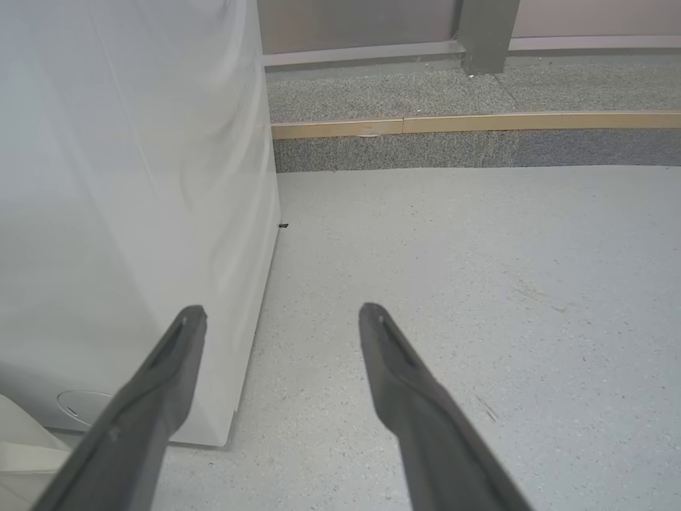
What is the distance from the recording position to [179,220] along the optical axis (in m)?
0.276

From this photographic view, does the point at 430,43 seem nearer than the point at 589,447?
No

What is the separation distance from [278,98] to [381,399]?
897mm

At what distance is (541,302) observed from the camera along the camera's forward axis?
23.94 inches

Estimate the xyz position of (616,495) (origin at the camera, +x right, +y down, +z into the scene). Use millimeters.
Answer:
(281, 245, 417)

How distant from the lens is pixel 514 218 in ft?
2.493

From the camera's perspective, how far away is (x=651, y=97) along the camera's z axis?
864mm

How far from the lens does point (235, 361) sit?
0.432 m

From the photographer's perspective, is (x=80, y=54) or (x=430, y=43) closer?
(x=80, y=54)

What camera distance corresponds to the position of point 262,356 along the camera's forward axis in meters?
0.522

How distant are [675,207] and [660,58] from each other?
48.8 centimetres

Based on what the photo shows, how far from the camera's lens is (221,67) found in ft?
1.192

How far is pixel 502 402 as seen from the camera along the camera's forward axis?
1.604 feet

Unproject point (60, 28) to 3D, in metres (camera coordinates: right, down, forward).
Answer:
(-0.121, -0.100, 0.148)

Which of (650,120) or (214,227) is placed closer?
(214,227)

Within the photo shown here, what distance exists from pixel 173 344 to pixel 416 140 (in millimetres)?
824

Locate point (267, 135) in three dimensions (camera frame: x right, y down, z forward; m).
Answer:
(-0.114, -0.186, 0.584)

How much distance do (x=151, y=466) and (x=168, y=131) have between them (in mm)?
242

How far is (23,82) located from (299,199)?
659 millimetres

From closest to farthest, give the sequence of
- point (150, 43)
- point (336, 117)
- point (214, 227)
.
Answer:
point (150, 43), point (214, 227), point (336, 117)

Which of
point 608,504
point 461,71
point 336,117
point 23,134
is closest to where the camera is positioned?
point 23,134

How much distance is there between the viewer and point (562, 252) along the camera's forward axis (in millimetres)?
692

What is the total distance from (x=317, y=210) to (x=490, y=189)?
35.5cm
